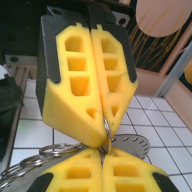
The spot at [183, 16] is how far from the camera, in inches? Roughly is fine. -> 26in.
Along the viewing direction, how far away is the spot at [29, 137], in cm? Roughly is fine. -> 43cm.
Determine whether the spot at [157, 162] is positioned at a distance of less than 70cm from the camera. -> Yes.
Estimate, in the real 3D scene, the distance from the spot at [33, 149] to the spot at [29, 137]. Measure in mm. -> 41mm.
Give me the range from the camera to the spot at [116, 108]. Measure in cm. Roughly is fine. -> 8cm.
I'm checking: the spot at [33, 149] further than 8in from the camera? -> Yes.
